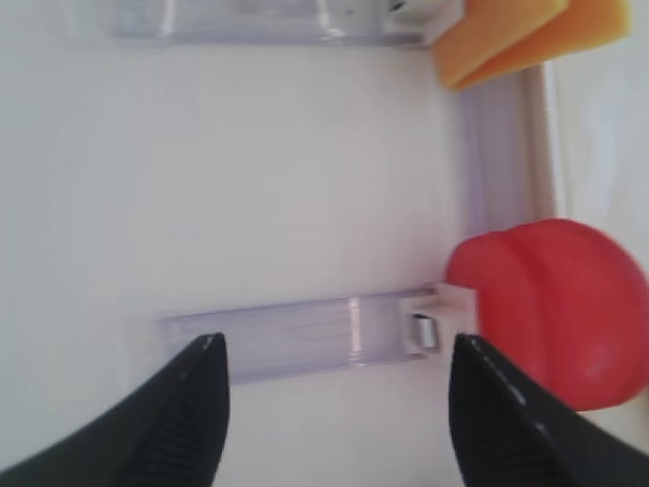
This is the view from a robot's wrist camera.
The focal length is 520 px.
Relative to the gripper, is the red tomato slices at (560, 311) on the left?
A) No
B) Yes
A
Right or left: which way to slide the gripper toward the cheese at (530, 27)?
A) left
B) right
B
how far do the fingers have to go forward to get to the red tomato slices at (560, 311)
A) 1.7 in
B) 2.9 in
B
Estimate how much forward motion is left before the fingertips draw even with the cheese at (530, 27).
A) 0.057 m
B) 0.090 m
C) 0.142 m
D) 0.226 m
B
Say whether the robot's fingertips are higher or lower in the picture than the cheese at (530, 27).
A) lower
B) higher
A
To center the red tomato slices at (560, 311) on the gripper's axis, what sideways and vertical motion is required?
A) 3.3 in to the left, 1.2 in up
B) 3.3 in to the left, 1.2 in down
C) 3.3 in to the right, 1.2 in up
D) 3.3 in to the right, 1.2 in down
D
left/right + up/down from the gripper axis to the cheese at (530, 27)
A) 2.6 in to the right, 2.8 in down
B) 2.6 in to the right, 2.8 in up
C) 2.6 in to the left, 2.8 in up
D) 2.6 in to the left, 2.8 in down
B
